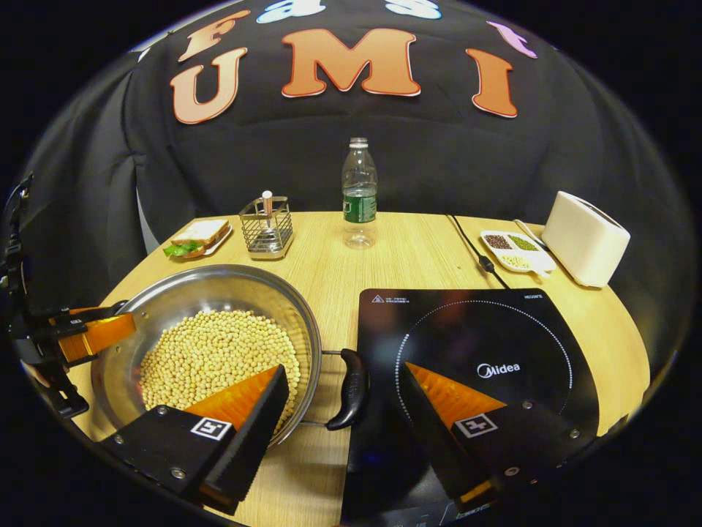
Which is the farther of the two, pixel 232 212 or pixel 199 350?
pixel 232 212

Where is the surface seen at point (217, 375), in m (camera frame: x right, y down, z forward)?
(-0.138, 0.131, 0.188)

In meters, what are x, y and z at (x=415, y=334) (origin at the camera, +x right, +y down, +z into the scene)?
(0.062, 0.077, 0.209)

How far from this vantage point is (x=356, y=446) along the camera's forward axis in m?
0.112

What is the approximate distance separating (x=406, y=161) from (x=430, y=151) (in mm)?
75

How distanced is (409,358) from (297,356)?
4.26 inches

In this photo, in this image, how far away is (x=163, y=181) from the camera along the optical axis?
23.30 inches

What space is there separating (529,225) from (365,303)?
23.79 inches

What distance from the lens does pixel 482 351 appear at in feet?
0.592

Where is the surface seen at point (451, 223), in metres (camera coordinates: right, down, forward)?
(0.253, -0.114, 0.544)

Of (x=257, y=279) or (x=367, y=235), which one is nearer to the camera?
(x=257, y=279)

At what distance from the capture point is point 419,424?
0.296 ft

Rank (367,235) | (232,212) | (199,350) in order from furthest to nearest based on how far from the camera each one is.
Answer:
(232,212) → (367,235) → (199,350)

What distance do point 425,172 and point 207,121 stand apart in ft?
2.229

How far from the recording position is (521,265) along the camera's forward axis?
14.07 inches

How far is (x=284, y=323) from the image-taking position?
238 mm

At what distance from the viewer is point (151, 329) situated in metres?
0.207

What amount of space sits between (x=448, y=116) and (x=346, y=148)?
0.304m

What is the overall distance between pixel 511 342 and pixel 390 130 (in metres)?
0.585

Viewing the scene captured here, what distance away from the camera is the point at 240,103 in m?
0.461

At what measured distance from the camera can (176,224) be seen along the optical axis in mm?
713

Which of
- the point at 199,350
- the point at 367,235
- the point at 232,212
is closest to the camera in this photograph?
the point at 199,350

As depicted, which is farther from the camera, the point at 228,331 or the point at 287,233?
the point at 287,233
